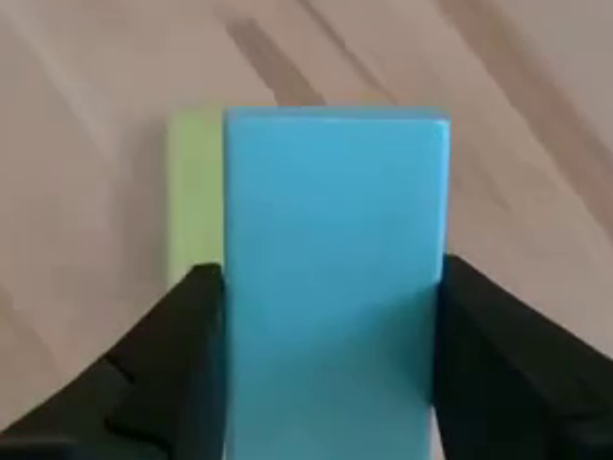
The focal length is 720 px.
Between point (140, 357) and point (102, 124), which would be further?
point (102, 124)

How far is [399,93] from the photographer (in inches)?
6.76

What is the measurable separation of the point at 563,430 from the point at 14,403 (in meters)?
0.173

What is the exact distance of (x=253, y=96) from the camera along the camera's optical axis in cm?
17.6

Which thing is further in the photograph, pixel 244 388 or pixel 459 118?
pixel 459 118

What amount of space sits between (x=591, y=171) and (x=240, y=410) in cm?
10.9

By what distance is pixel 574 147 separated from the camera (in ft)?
0.555

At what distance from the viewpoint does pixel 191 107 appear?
17.8 cm

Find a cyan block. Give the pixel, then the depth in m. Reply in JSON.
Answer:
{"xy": [333, 301], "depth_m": 0.095}

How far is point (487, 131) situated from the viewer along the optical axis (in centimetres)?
17.1

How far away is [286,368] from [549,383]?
0.037 metres

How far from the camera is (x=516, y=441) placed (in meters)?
0.074

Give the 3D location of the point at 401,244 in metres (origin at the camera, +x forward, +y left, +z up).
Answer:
(0.093, -0.012, -0.002)

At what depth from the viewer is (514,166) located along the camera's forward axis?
6.75 inches

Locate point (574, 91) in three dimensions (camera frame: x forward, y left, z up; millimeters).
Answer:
(167, -61, 32)

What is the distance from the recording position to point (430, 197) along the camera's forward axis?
92mm

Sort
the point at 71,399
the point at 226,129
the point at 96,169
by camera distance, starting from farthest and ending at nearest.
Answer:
the point at 96,169
the point at 226,129
the point at 71,399

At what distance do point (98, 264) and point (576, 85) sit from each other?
0.415 ft
